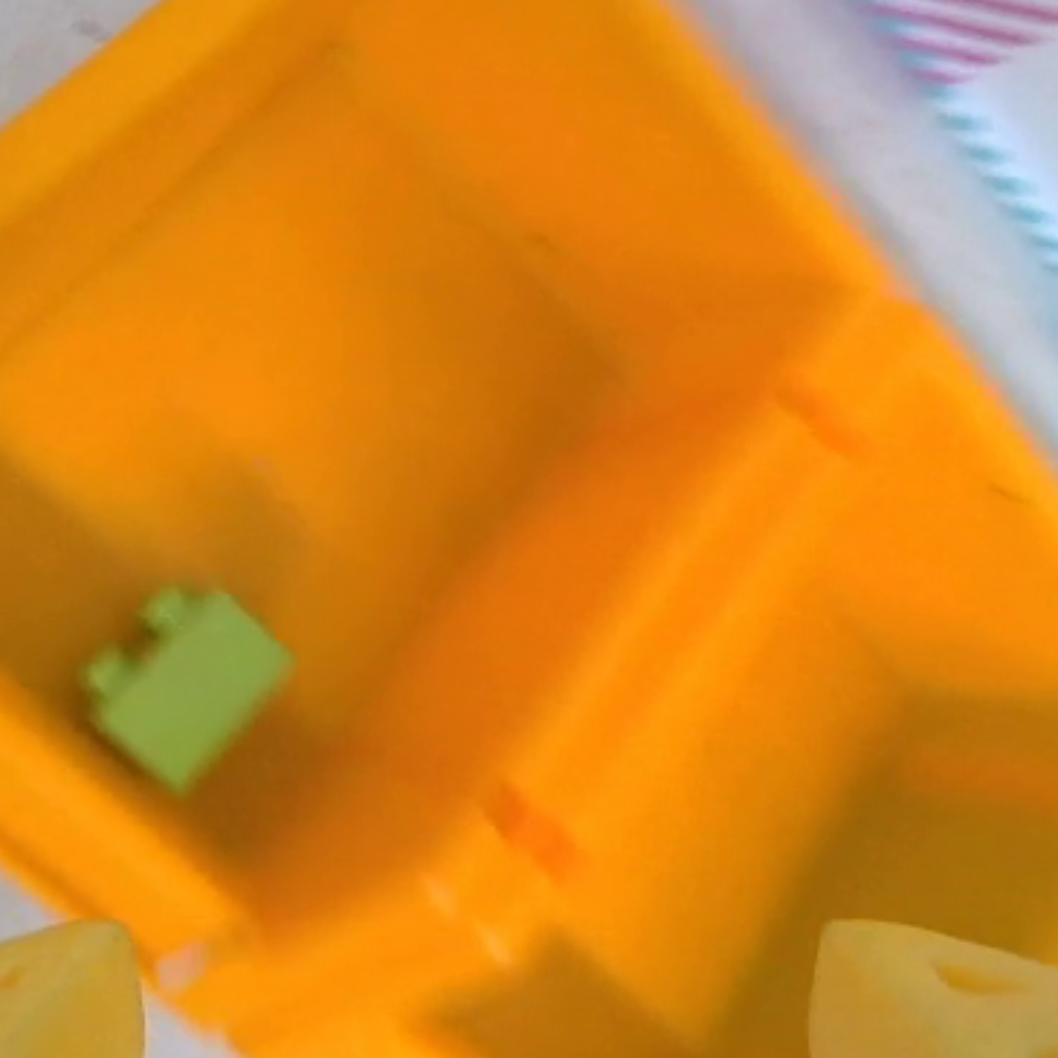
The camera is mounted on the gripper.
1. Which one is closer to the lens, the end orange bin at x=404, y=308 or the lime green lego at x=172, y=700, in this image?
the lime green lego
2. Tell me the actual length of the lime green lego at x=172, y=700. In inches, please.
around 1.2 inches
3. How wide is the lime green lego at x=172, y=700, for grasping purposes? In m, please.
around 0.022 metres
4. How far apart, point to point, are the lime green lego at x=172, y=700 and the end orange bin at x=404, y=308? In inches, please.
around 4.0 inches
